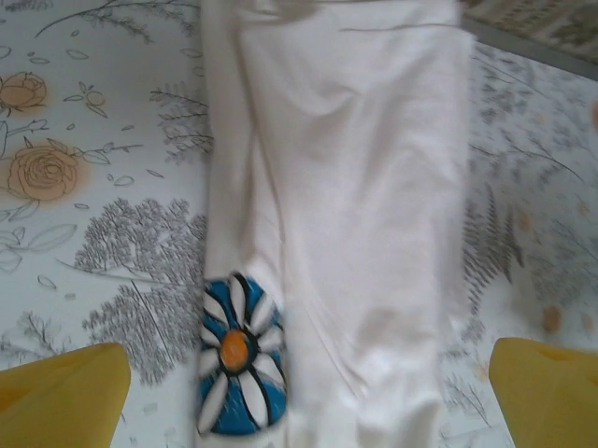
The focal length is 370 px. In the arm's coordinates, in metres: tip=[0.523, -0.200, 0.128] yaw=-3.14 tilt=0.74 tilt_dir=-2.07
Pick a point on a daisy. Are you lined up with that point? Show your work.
Daisy: at (241, 378)
Spot straight below the gripper: (238, 330)
Gap right in the image: about 0.002 m
Gap up in the image: about -0.021 m
Image right, in the arm's axes = (cos(yaw), sin(yaw)) = (cos(-3.14), sin(-3.14)) = (-1.000, -0.002)
Image up, in the arm's axes = (-sin(yaw), cos(yaw)) = (0.002, -1.000)
Move = gap right * image right + gap up * image up = 0.002 * (-1.000, -0.002) + (-0.021) * (0.002, -1.000) = (-0.002, 0.021) m
New position = tip + move = (0.523, -0.200) + (-0.002, 0.021) = (0.521, -0.179) m
Length of the move = sqrt((-0.002)^2 + 0.021^2) = 0.021 m
Lined up (within 0.02 m)? 0.021 >= 0.02, so no
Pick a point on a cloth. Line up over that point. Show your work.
Cloth: at (339, 97)
Spot straight below the gripper: (238, 330)
Gap right in the image: about 0.057 m
Gap up in the image: about 0.128 m
Image right, in the arm's axes = (cos(yaw), sin(yaw)) = (cos(-3.14), sin(-3.14)) = (-1.000, -0.002)
Image up, in the arm's axes = (-sin(yaw), cos(yaw)) = (0.002, -1.000)
Move = gap right * image right + gap up * image up = 0.057 * (-1.000, -0.002) + 0.128 * (0.002, -1.000) = (-0.057, -0.128) m
New position = tip + move = (0.523, -0.200) + (-0.057, -0.128) = (0.466, -0.328) m
Length of the move = sqrt((-0.057)^2 + (-0.128)^2) = 0.140 m
Lined up before moving (within 0.02 m)? 0.140 >= 0.02, so no
